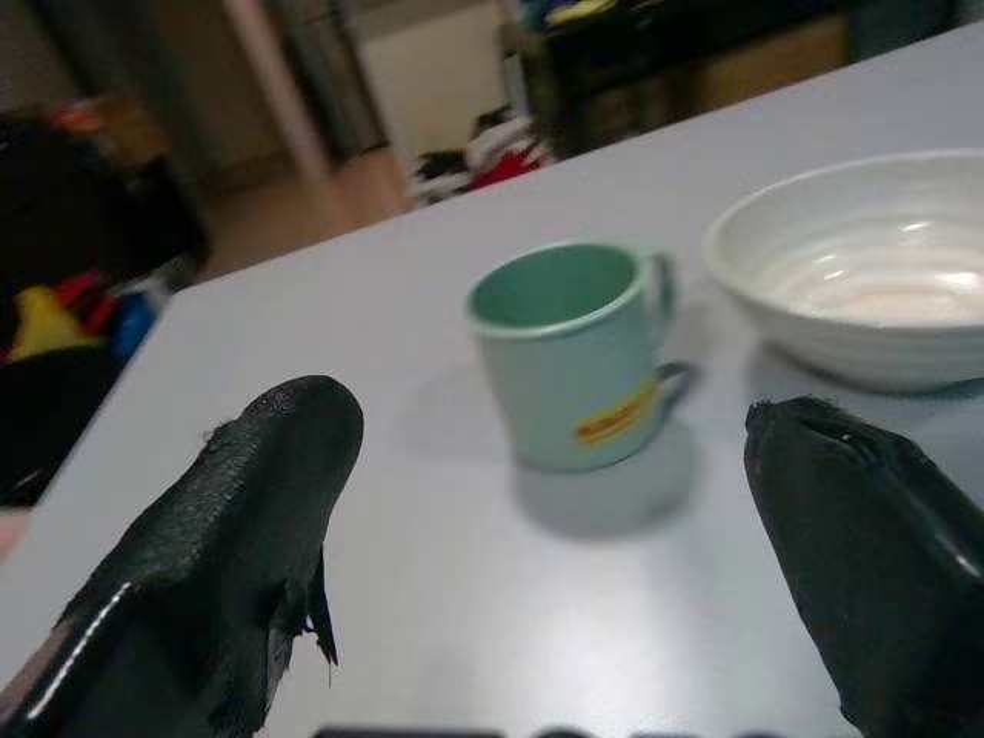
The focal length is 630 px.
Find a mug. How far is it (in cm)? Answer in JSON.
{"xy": [589, 408], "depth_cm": 26.3}
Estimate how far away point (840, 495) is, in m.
0.075
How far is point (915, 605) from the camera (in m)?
0.063
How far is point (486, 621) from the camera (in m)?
0.236
